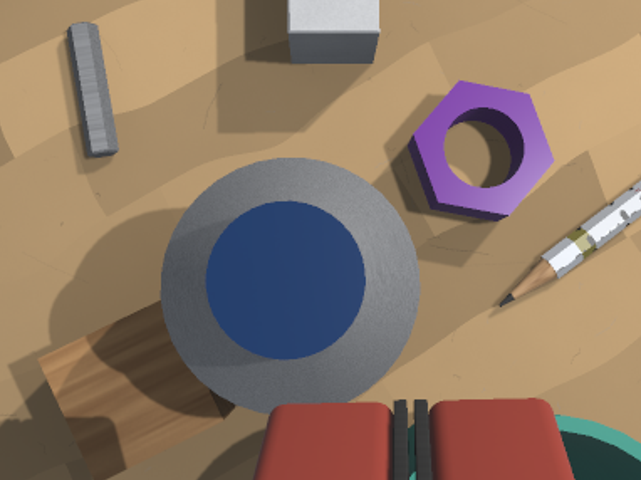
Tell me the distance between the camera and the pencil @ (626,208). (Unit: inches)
approximately 11.4 inches
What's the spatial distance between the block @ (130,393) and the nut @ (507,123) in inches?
approximately 5.4 inches
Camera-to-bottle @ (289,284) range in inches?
approximately 7.0 inches
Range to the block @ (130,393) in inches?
approximately 10.2 inches
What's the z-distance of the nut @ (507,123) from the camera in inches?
approximately 11.3 inches
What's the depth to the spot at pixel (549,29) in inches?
approximately 12.0 inches
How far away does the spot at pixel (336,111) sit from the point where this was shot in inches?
approximately 11.9 inches
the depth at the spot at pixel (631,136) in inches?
approximately 11.8 inches
